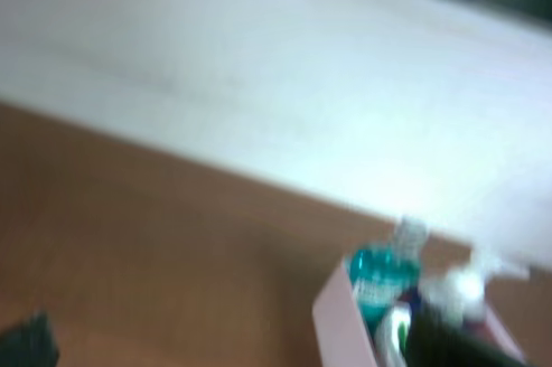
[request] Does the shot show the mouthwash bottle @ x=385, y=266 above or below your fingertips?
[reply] In the shot, the mouthwash bottle @ x=385, y=266 is above the fingertips.
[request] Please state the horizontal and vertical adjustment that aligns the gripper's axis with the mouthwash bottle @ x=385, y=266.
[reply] Move 16.4 centimetres to the right and 16.4 centimetres down.
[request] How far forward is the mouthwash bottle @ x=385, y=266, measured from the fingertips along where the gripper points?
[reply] Close to 25.0 centimetres.
